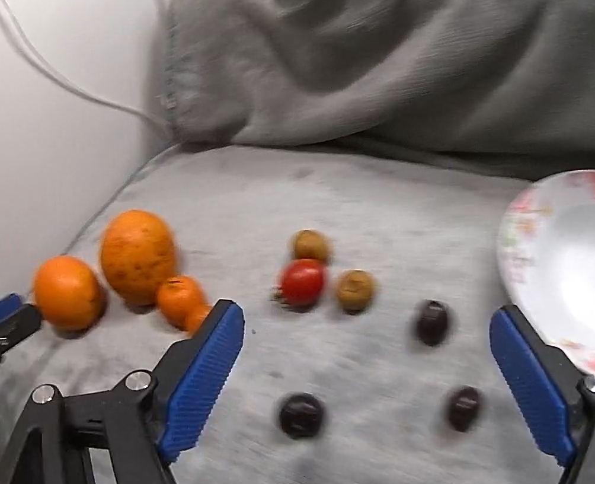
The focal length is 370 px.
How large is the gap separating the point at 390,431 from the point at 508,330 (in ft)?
0.405

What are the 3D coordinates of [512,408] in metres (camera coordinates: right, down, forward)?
(0.115, 0.098, 0.164)

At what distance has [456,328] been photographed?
209mm

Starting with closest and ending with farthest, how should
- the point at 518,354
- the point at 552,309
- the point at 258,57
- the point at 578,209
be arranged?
the point at 518,354, the point at 552,309, the point at 578,209, the point at 258,57

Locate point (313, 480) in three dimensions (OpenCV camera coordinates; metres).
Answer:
(0.003, 0.131, 0.169)

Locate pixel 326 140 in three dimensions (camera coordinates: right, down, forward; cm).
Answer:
(2.8, -10.0, 35.0)

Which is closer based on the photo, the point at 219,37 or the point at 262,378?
the point at 262,378

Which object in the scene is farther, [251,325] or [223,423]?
[251,325]

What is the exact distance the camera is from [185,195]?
1.242 feet

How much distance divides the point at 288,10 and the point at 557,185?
0.259 metres

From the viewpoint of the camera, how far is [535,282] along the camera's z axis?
0.194m

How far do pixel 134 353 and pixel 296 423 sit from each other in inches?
5.76

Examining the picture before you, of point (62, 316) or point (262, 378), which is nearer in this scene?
point (262, 378)

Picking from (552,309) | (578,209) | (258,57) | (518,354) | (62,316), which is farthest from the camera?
(258,57)

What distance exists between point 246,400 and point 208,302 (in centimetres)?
8.8

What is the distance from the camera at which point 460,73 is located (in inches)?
9.19

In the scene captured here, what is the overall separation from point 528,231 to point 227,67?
0.339 meters

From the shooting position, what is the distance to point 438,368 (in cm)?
19.6

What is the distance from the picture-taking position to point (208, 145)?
0.438 m

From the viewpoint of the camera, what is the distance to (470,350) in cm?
19.7

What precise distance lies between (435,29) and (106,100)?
37.5cm

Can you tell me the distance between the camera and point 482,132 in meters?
0.262

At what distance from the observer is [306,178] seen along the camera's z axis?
0.345 meters
